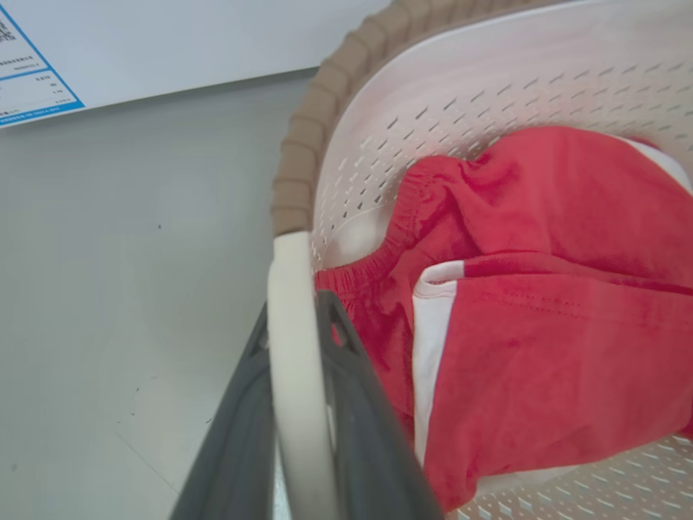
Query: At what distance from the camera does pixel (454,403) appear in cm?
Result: 16.1
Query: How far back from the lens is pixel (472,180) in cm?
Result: 18.6
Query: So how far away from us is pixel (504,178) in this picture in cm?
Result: 18.3
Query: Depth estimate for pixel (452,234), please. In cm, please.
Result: 19.0
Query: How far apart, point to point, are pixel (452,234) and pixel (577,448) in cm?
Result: 11.0
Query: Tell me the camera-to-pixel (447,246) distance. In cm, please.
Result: 18.9
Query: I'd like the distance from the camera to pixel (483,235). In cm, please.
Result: 18.3
